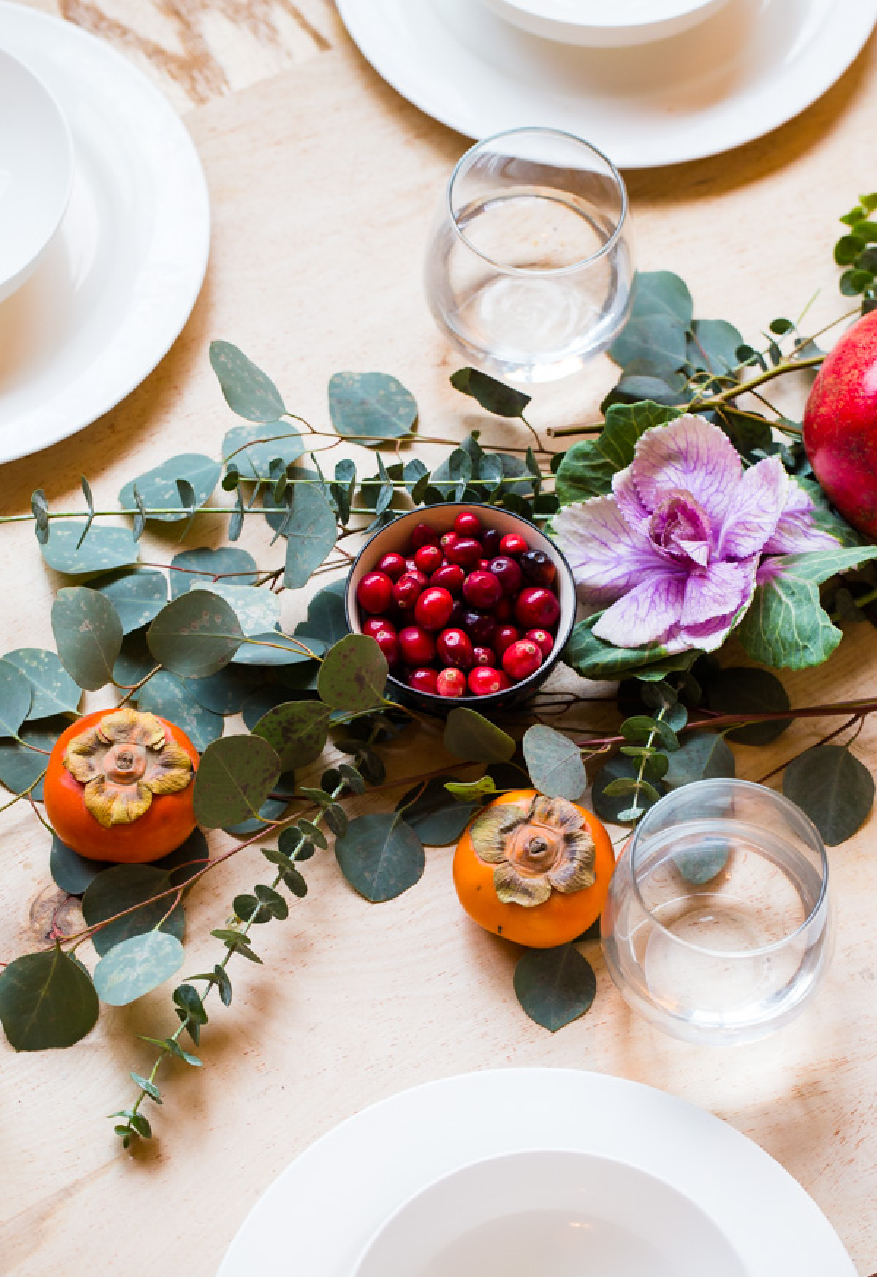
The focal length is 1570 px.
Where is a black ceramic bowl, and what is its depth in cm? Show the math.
Position in the image: (445, 525)
Edge pixels: (395, 520), (544, 680)
Apparent size = √((544 - 395)² + (680 - 520)²) = 219 px
Actual size ≈ 9.7 cm
Distance = focal length · actual size / apparent size = 1570 · 9.7 / 219 = 69.5 cm
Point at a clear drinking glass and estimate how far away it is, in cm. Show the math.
Position in the image: (719, 912)
Edge pixels: (699, 1040), (737, 780)
Apparent size = √((737 - 699)² + (1040 - 780)²) = 263 px
Actual size ≈ 10.9 cm
Distance = focal length · actual size / apparent size = 1570 · 10.9 / 263 = 65.1 cm
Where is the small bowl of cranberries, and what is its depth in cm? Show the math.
Position in the image: (462, 604)
Edge pixels: (351, 569), (567, 637)
Apparent size = √((567 - 351)² + (637 - 569)²) = 226 px
Actual size ≈ 9.9 cm
Distance = focal length · actual size / apparent size = 1570 · 9.9 / 226 = 68.8 cm
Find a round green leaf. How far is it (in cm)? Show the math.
Position in the image: (86, 635)
Edge pixels: (75, 585), (97, 689)
Apparent size = √((97 - 75)² + (689 - 585)²) = 106 px
Actual size ≈ 4.6 cm
Distance = focal length · actual size / apparent size = 1570 · 4.6 / 106 = 68.1 cm
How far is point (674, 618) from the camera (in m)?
0.681
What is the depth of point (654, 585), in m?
0.691
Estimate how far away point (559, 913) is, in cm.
65.1
